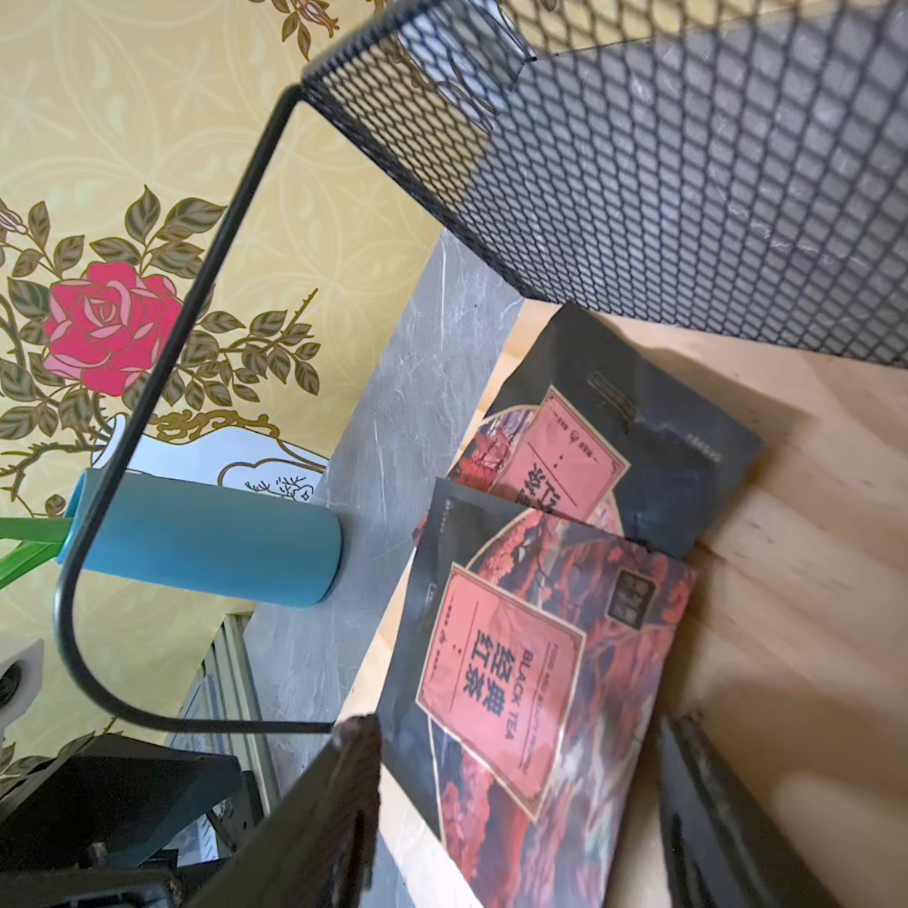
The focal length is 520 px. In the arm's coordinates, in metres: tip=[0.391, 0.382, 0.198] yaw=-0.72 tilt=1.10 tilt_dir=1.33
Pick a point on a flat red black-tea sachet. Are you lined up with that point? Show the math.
Flat red black-tea sachet: at (523, 671)
Where the gripper would land, going straight down: (563, 742)
Offset right in the picture ~ -0.010 m
Offset up in the picture ~ 0.013 m
Picture right, in the arm's axes = (cos(yaw), sin(yaw)) = (cos(-0.72), sin(-0.72)) = (0.752, -0.659)
Picture up, in the arm's axes = (-sin(yaw), cos(yaw)) = (0.659, 0.752)
Move = offset right * picture right + offset up * picture up = -0.010 * (0.752, -0.659) + 0.013 * (0.659, 0.752) = (0.001, 0.016) m
Goal = tip + move = (0.391, 0.382) + (0.001, 0.016) = (0.392, 0.398) m
Distance to move = sqrt(0.001**2 + 0.016**2) = 0.016 m
Lined up (within 0.02 m)? 0.016 < 0.02, so yes
